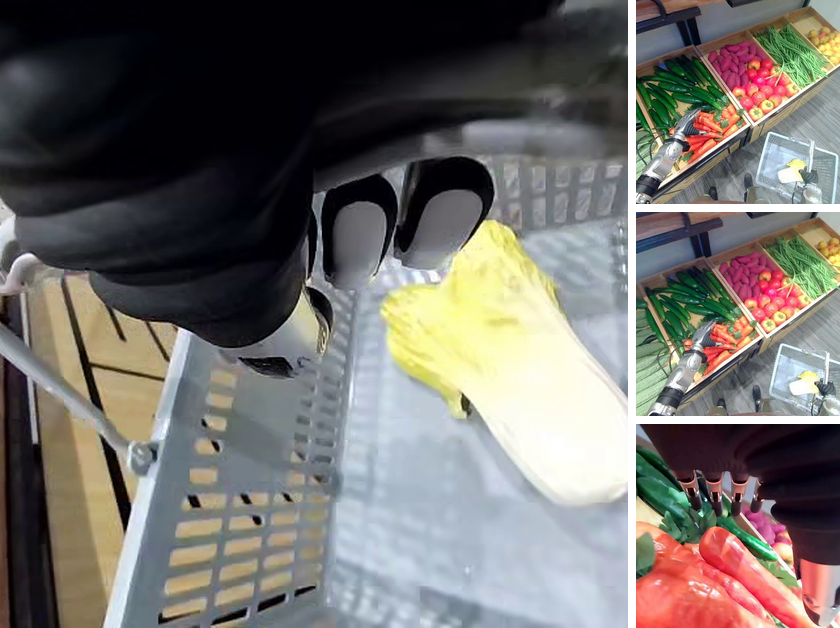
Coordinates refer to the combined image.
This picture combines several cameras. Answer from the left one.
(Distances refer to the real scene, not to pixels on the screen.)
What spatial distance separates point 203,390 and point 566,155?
200mm

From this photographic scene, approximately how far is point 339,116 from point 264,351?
0.061 metres

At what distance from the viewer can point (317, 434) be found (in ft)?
1.007

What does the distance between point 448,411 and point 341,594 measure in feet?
0.517

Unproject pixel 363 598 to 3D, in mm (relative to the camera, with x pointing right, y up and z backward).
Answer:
(35, -204, -279)

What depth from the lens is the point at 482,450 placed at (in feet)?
0.969

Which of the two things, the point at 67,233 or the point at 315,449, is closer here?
the point at 67,233

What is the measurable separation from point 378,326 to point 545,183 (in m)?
0.162

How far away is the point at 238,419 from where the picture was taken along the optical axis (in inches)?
9.59

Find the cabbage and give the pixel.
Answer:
[518, 379]

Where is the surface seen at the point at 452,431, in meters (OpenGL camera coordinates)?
(0.105, -0.090, -0.309)

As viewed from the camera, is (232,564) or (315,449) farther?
(315,449)

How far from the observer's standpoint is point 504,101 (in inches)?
2.64

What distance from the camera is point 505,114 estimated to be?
0.070 metres

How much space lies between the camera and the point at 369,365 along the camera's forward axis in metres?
0.353

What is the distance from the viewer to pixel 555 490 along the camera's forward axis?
9.30 inches

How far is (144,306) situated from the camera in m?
0.078

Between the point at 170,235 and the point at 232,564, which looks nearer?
the point at 170,235
